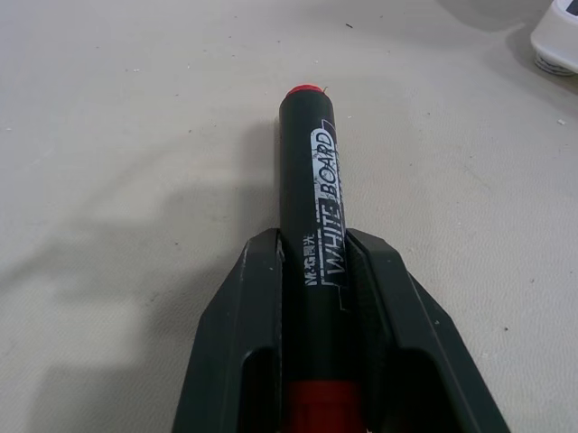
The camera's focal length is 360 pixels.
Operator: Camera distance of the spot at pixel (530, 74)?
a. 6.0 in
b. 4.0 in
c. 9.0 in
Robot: a.
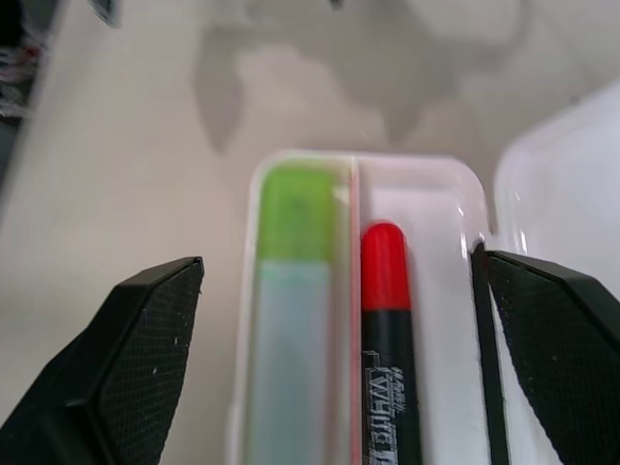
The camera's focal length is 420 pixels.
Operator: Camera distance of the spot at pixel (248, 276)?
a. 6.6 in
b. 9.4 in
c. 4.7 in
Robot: a.
